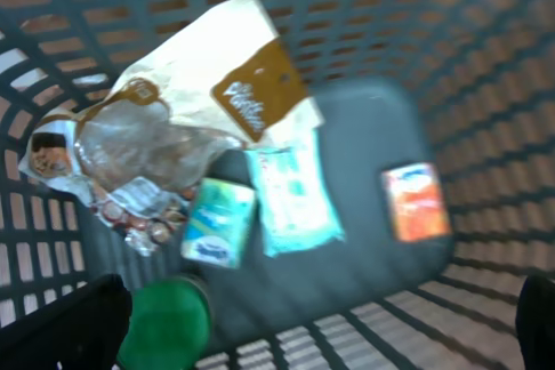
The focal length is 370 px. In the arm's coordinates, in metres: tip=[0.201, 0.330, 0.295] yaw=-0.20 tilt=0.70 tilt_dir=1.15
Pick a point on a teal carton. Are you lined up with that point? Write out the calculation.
Teal carton: pixel (220, 220)
Spot straight below the gripper: (254, 261)
Gap right in the image ≈ -0.033 m
Gap up in the image ≈ 0.037 m
Image right, in the arm's axes = (cos(yaw), sin(yaw)) = (cos(-0.20), sin(-0.20)) = (0.980, -0.199)
Image up, in the arm's axes = (-sin(yaw), cos(yaw)) = (0.199, 0.980)
Move = gap right * image right + gap up * image up = -0.033 * (0.980, -0.199) + 0.037 * (0.199, 0.980) = (-0.025, 0.043) m
New position = tip + move = (0.201, 0.330) + (-0.025, 0.043) = (0.176, 0.373) m
Distance to move = sqrt((-0.025)^2 + 0.043^2) = 0.050 m
Lined up (within 0.02 m)? 0.050 >= 0.02, so no
